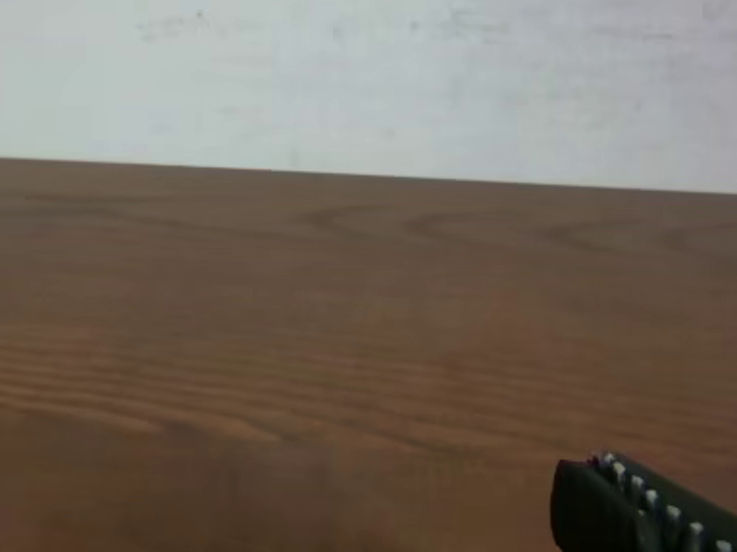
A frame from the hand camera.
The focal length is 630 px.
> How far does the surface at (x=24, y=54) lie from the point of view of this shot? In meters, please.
0.54 meters
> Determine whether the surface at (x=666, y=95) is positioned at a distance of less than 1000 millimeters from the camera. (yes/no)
Yes
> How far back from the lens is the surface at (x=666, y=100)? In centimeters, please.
59 centimeters
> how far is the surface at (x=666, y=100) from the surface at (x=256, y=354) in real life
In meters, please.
0.44 meters
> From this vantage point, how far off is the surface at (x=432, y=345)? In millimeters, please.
403 millimeters
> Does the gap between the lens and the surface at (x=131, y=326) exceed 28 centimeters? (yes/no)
Yes
